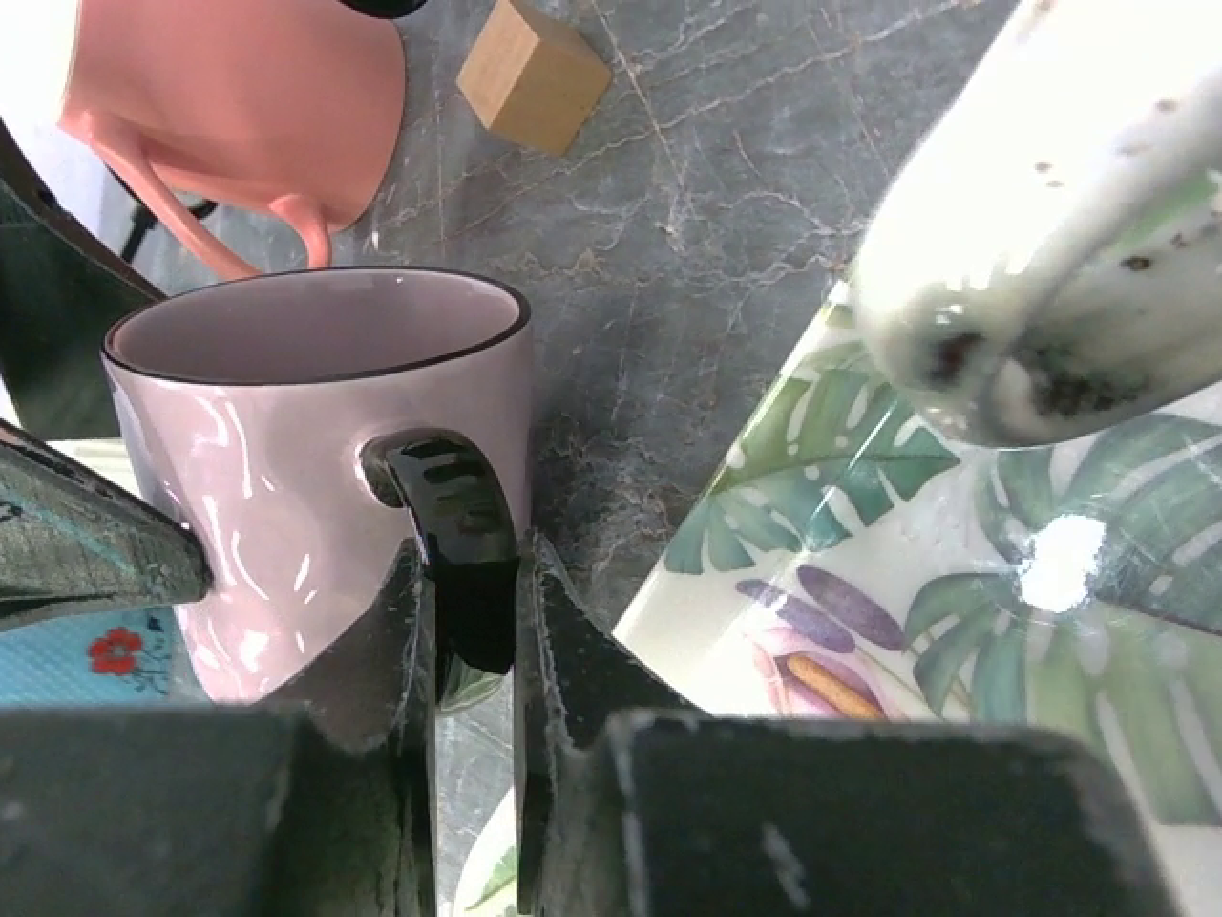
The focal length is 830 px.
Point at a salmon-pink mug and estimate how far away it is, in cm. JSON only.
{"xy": [237, 96], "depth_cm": 26.2}
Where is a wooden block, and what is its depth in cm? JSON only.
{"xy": [533, 73], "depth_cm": 19.6}
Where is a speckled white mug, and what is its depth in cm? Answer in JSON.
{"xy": [1096, 211], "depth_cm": 5.8}
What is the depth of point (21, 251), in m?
0.205
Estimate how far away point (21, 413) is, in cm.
22.5
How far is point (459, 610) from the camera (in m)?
0.111
